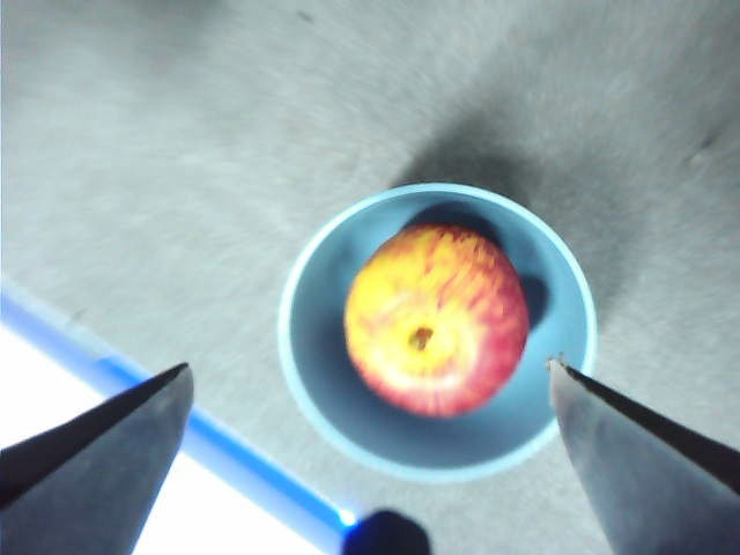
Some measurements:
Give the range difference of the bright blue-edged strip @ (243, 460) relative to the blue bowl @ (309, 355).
Approximately 7cm
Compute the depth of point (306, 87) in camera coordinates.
Approximately 24cm
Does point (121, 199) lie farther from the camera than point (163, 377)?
Yes
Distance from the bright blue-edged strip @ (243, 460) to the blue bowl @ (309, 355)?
Approximately 11cm
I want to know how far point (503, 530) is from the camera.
Approximately 29cm
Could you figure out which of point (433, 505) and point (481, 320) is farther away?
Point (433, 505)
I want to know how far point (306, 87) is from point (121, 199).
Approximately 11cm
